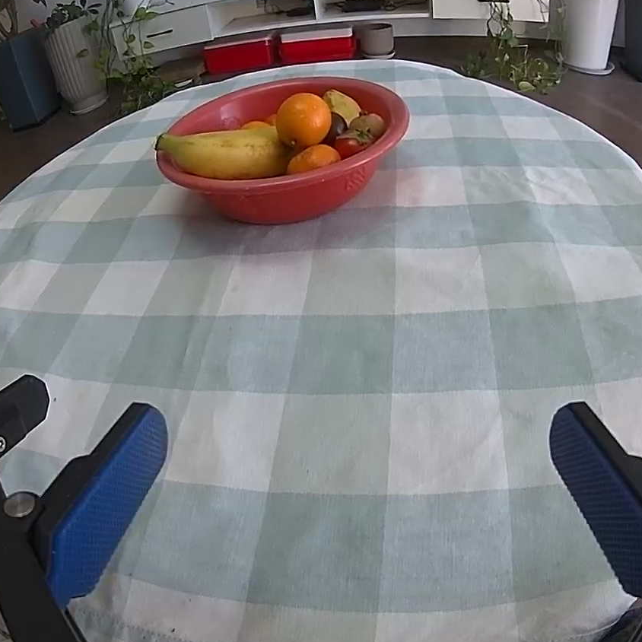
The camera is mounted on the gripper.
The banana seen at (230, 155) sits 29.0 cm from the camera.
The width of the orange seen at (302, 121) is 3.8 cm.
